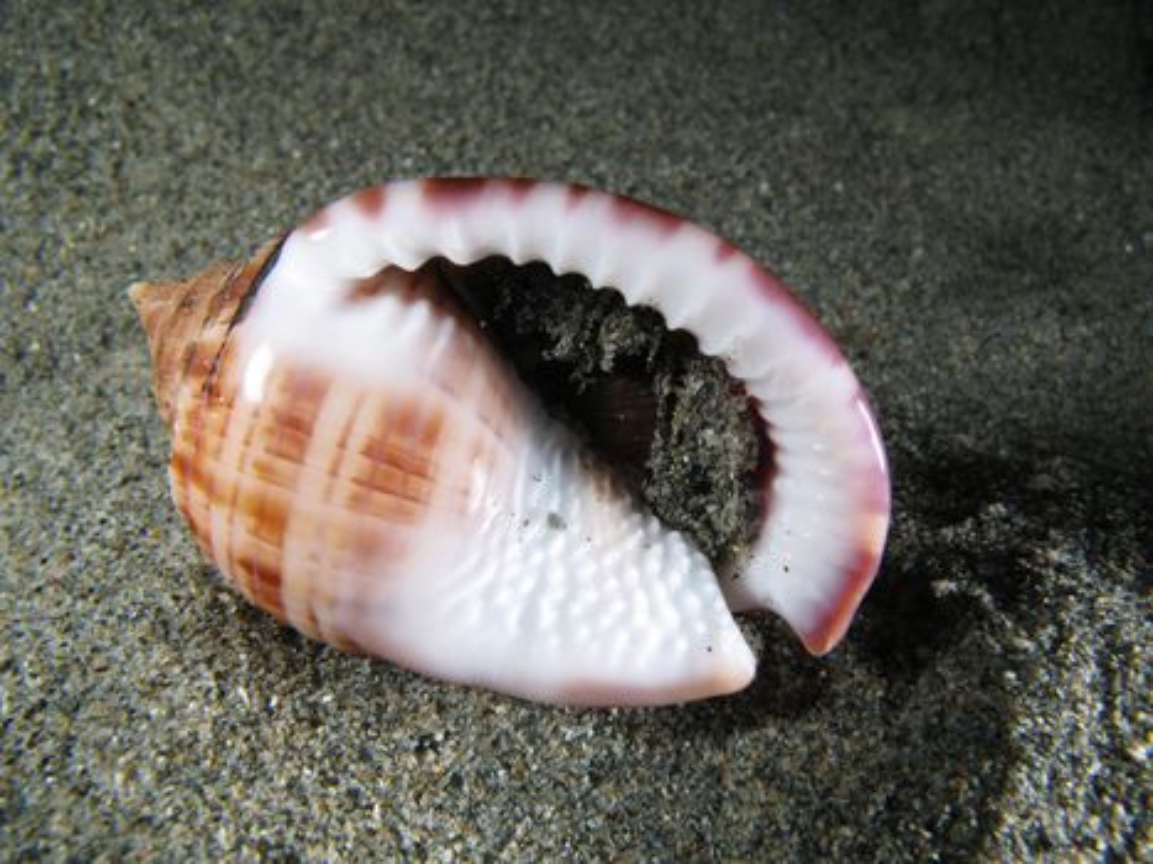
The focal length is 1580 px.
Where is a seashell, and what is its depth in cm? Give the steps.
Location: (480, 475)
Edge pixels: (154, 364), (880, 541)
Size in pixels = √((880 - 154)² + (541 - 364)²) = 747 px
Real size ≈ 5.7 cm
Distance from the camera = focal length · real size / size in pixels = 1580 · 5.7 / 747 = 12.1 cm
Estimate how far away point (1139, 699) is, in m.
0.118
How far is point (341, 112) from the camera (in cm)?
16.9
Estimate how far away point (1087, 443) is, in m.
0.145
